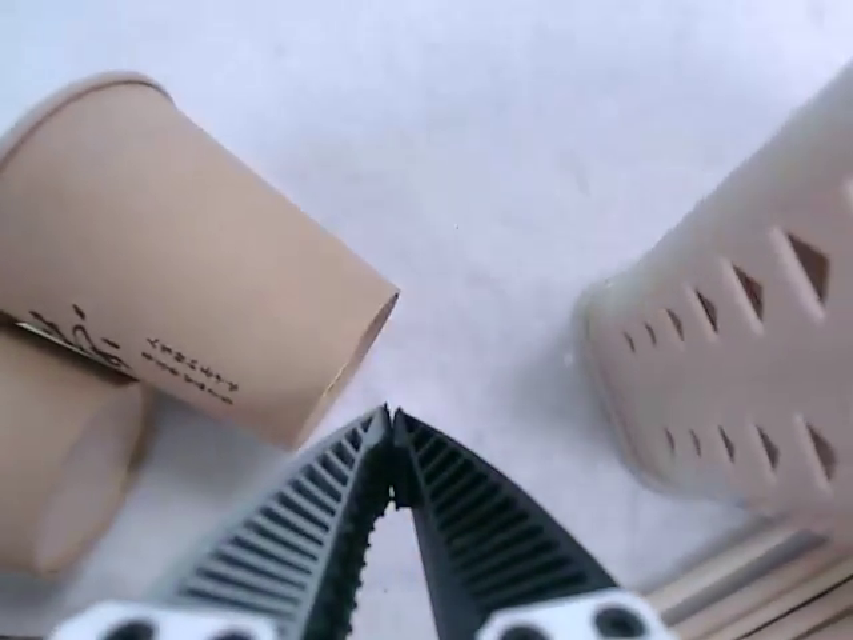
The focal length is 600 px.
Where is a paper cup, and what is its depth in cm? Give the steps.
Location: (155, 256)
Edge pixels: (101, 361), (243, 164)
Size in pixels = sqrt((243 - 101)^2 + (361 - 164)^2) = 243 px
Physical size ≈ 5.8 cm
Depth = focal length * physical size / size in pixels = 600 * 5.8 / 243 = 14.3 cm
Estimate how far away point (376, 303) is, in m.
0.147
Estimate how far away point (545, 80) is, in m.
0.198
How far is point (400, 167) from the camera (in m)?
0.195
